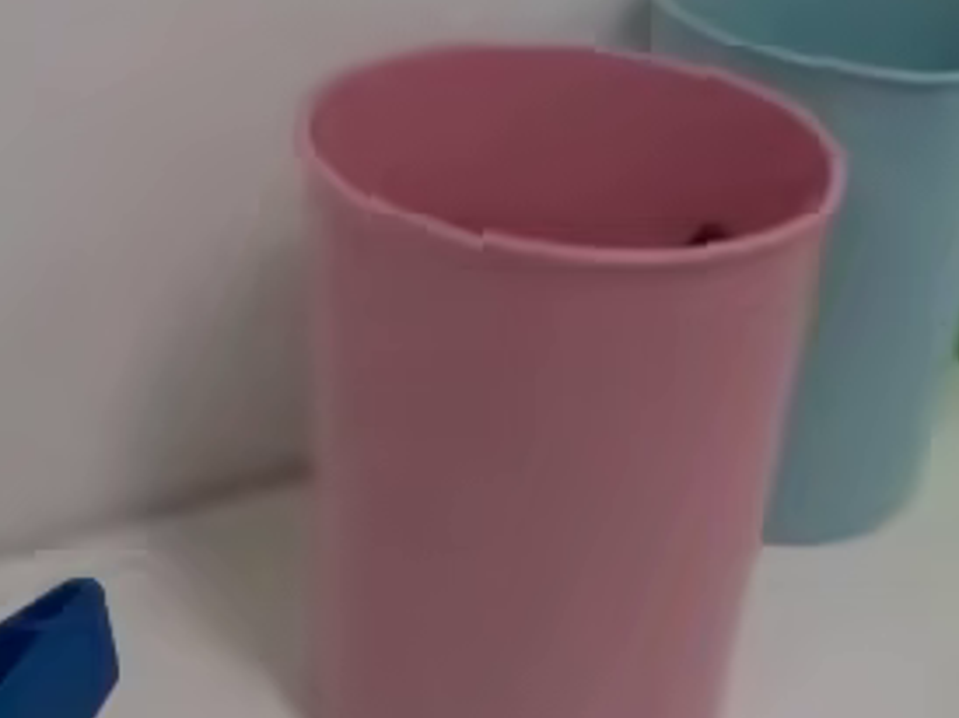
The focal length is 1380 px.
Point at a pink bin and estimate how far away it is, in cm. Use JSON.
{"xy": [526, 460], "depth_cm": 38.0}
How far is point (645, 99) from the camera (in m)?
0.494
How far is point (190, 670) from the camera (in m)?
0.501
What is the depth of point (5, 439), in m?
0.529
